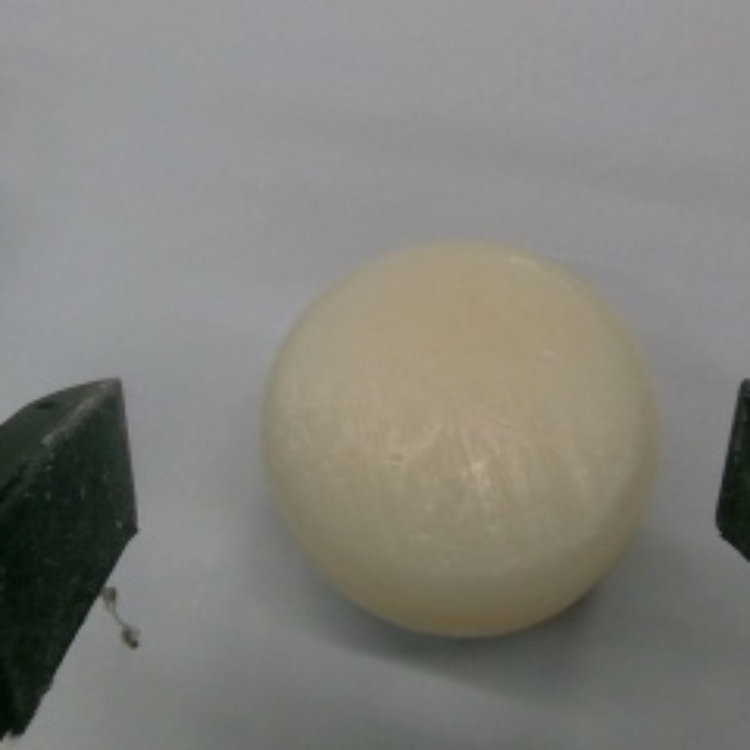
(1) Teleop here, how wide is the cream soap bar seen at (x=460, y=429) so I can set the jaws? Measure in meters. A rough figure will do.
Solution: About 0.06 m
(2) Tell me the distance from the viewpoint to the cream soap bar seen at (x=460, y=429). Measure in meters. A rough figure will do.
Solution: About 0.10 m
